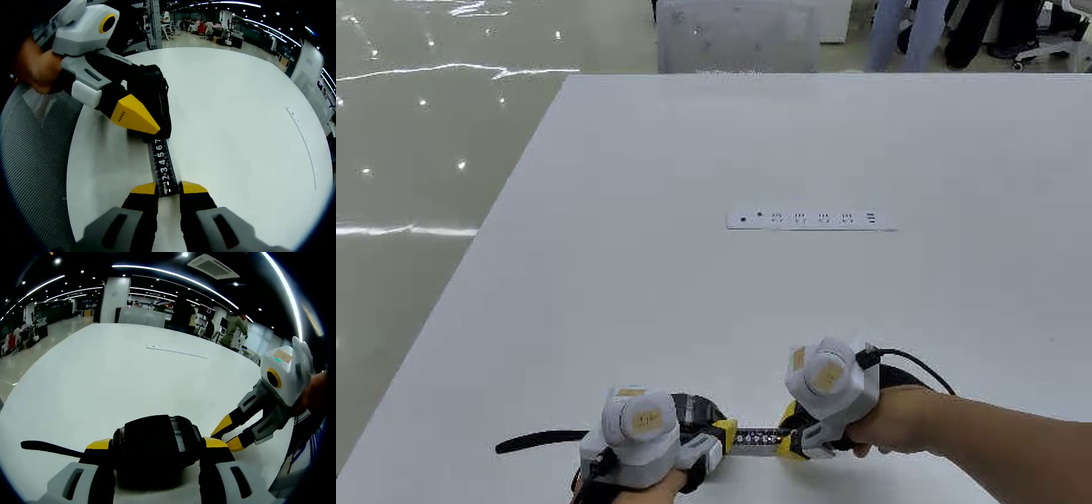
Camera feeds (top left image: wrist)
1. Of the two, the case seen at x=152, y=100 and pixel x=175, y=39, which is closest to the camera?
the case seen at x=152, y=100
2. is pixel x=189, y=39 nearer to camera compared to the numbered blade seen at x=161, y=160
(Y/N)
N
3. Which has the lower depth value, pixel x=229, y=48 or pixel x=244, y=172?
pixel x=244, y=172
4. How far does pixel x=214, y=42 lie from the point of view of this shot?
123.2in
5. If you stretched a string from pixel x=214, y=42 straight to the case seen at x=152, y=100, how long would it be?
193.8in
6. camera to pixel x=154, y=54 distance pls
14.1in
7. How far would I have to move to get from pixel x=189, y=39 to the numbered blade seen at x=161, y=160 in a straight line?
190.8in
